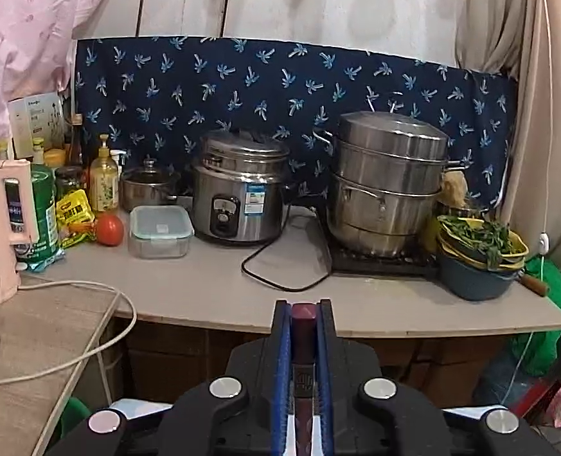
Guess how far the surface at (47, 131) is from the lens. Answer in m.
0.994 metres

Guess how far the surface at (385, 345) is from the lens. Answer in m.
0.901 metres

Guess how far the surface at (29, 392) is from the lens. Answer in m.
0.430 metres

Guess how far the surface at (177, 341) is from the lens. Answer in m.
0.871 metres

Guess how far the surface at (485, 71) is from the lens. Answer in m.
1.131 metres

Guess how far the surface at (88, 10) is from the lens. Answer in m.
0.969 metres

